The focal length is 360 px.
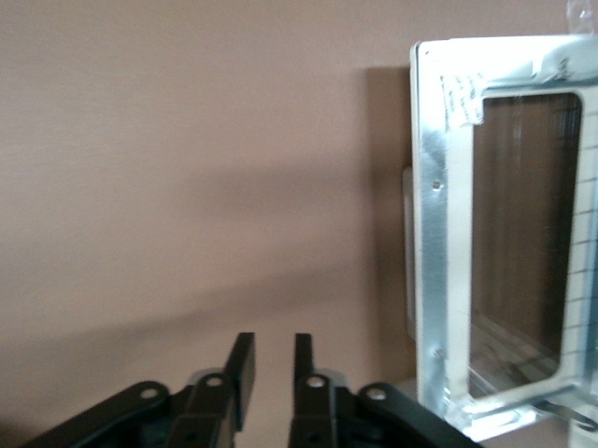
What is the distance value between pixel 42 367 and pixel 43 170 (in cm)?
12.0

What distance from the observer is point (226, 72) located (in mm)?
217

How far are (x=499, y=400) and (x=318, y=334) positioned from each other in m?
0.159

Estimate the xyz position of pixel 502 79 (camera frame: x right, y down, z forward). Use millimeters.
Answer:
(125, -91, 225)

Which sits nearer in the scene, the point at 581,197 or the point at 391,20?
the point at 391,20

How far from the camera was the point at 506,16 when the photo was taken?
263 mm

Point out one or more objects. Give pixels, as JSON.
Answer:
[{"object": "handle", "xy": [408, 261]}]

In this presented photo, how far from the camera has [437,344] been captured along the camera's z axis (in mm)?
249

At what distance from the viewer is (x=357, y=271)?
10.50 inches

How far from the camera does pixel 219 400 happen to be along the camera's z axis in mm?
99

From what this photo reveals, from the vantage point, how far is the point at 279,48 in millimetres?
223

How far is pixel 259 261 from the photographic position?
0.245 m

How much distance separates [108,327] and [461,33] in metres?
0.312

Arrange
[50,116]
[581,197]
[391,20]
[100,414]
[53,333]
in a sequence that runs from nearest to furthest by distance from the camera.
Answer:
1. [100,414]
2. [50,116]
3. [53,333]
4. [391,20]
5. [581,197]

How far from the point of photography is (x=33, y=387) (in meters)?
0.219

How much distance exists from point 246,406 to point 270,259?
0.128 metres

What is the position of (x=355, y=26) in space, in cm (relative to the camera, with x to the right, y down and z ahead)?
(3.4, -13.0, 23.4)

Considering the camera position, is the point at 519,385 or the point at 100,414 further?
the point at 519,385
